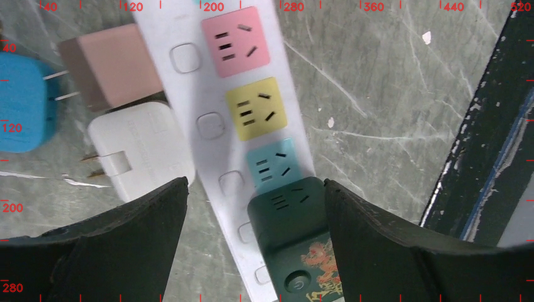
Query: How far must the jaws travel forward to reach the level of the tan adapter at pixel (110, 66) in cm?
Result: 5.1 cm
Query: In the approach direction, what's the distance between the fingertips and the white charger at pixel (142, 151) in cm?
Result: 2.9 cm
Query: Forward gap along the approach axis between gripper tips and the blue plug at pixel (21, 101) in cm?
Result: 4.0 cm
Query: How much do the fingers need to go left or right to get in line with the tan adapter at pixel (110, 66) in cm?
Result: 8.1 cm to the left
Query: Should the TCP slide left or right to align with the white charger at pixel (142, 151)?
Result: left
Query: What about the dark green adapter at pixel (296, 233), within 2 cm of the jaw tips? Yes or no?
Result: no
